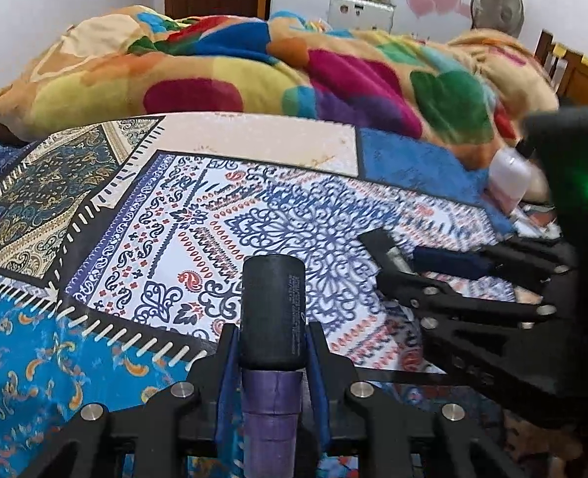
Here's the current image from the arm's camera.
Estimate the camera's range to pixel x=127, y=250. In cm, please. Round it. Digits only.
18
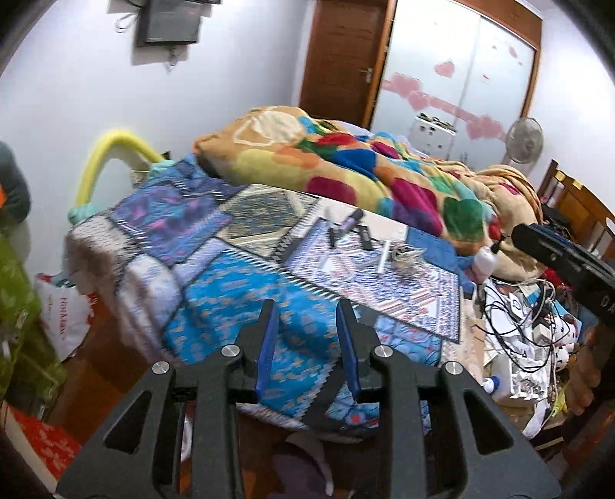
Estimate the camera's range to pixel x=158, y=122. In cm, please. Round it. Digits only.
97
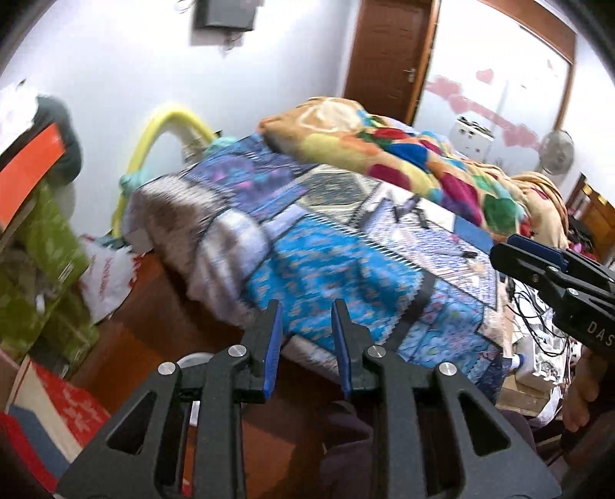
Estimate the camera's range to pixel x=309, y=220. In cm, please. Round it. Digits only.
45
